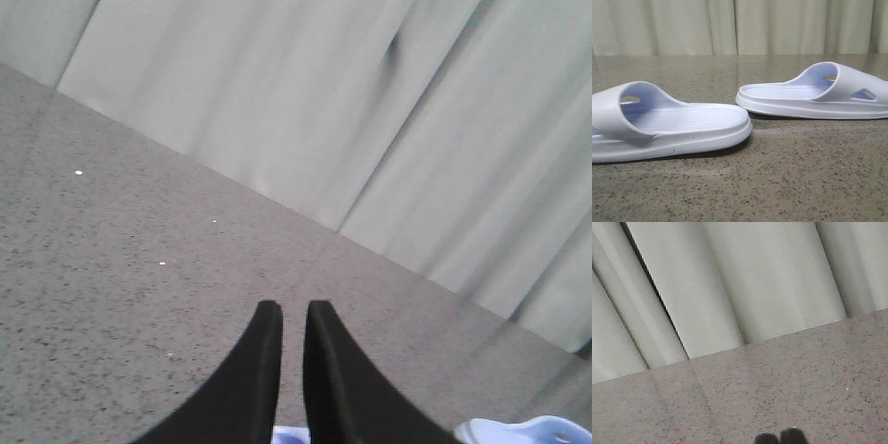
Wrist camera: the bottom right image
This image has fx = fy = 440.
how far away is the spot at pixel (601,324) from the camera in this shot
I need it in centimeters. 72.7 cm
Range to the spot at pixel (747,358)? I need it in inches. 24.8 in
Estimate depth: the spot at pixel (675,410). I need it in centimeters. 56.1 cm
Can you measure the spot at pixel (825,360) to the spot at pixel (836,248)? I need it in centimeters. 18.1 cm
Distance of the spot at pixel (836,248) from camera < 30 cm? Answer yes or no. no
